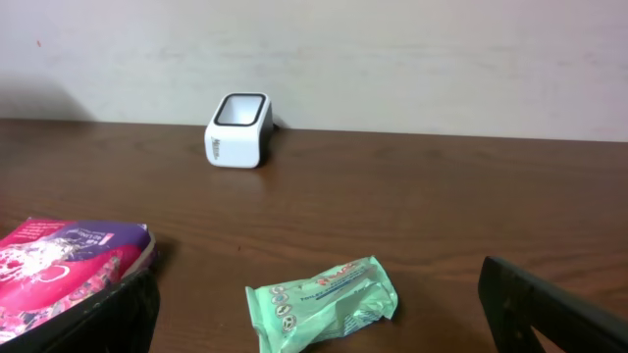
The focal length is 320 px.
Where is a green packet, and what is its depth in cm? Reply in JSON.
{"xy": [310, 310], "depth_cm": 24.3}
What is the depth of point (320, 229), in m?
0.368
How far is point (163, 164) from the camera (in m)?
0.523
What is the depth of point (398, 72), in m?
0.542
